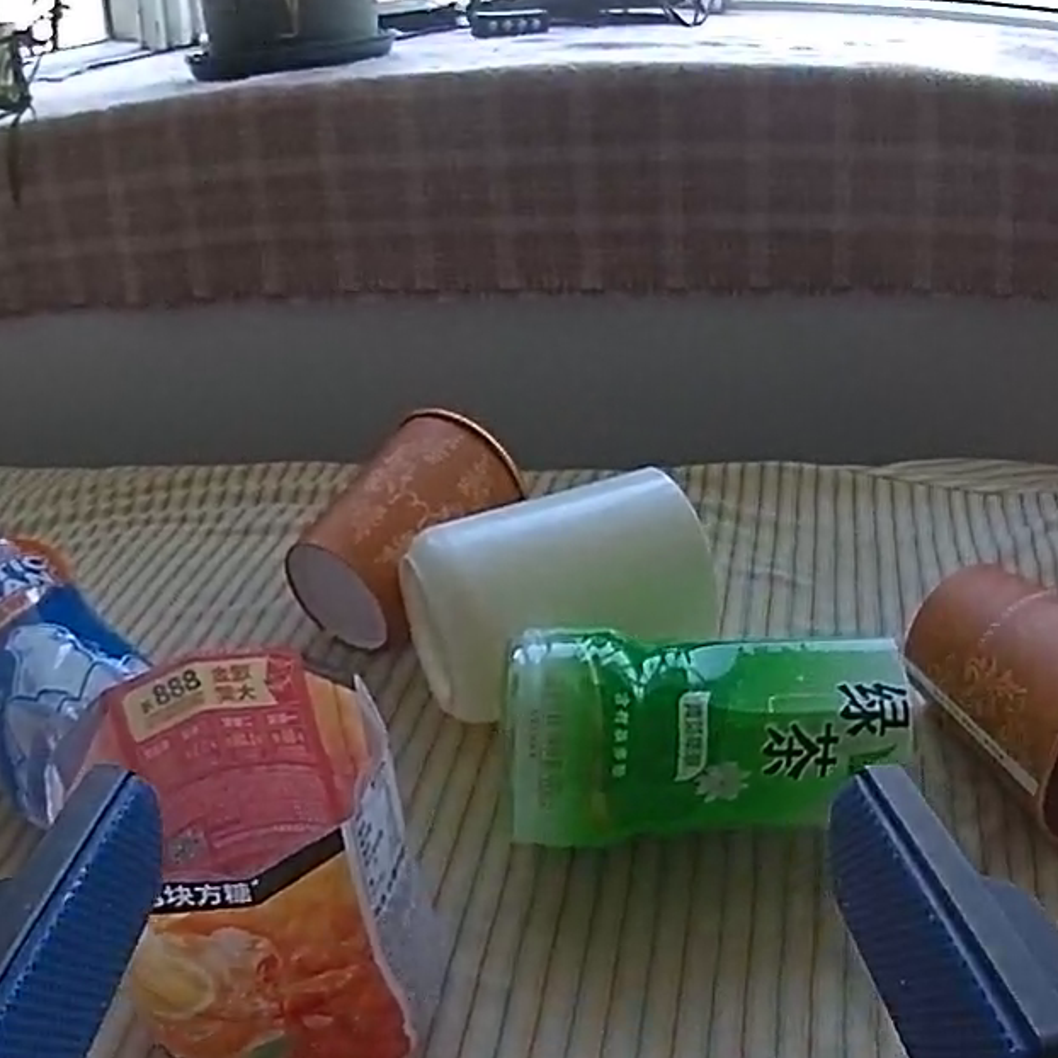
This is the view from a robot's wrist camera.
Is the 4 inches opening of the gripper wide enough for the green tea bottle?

yes

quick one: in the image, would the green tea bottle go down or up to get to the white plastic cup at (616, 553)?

up

